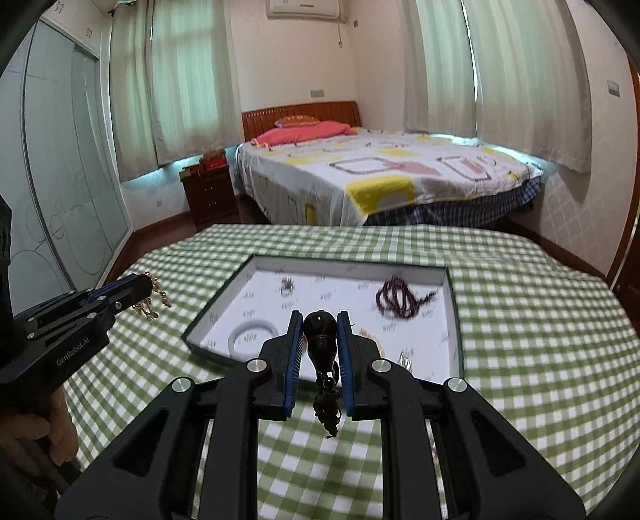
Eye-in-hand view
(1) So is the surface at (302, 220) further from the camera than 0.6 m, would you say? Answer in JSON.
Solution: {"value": true}
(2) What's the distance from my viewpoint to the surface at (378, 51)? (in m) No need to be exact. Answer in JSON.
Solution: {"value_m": 1.86}
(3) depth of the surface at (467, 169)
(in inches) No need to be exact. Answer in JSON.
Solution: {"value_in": 35}
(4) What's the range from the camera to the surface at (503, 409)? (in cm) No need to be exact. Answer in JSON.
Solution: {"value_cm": 17}
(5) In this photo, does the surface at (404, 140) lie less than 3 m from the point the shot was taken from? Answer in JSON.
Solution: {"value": true}
